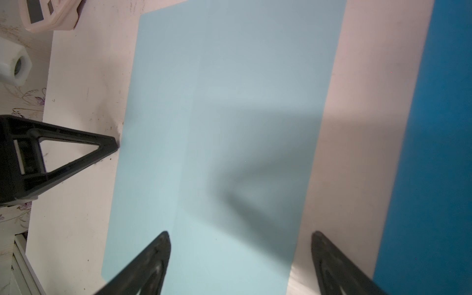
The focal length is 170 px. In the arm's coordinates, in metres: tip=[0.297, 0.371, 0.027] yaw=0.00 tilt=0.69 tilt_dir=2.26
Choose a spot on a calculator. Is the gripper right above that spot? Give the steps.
Calculator: at (48, 12)
Spot straight below the gripper: (255, 224)
Gap right in the picture ≈ -0.341 m
Gap up in the picture ≈ 0.256 m
Picture right, in the arm's axes = (cos(yaw), sin(yaw)) = (cos(0.00), sin(0.00)) = (1.000, 0.000)
Picture up, in the arm's axes = (-sin(yaw), cos(yaw)) = (0.000, 1.000)
Move = gap right × picture right + gap up × picture up = -0.341 × (1.000, 0.000) + 0.256 × (0.000, 1.000) = (-0.341, 0.256) m
Goal = tip + move = (0.297, 0.371) + (-0.341, 0.256) = (-0.044, 0.627) m
Distance to move = √((-0.341)² + 0.256²) = 0.426 m
Lined up (within 0.02 m)? 0.426 ≥ 0.02, so no
